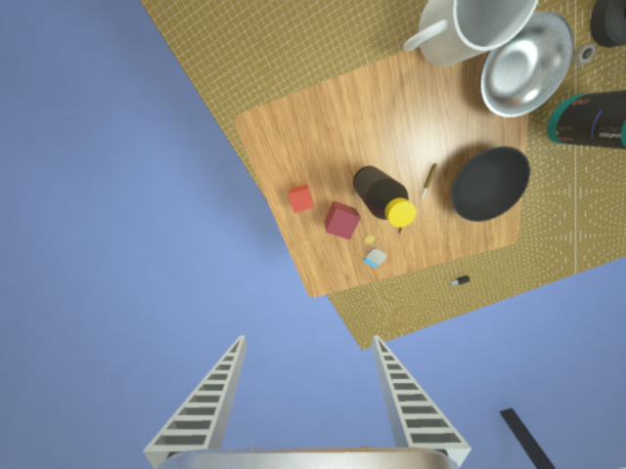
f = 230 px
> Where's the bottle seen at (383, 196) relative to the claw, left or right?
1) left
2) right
2)
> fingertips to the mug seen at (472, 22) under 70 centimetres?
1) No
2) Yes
2)
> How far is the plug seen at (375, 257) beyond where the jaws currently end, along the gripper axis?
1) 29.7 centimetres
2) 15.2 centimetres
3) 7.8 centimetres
1)
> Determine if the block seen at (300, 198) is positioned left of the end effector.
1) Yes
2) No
1)
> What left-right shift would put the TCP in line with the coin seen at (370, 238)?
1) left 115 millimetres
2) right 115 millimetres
2)
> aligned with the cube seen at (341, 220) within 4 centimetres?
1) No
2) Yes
1)
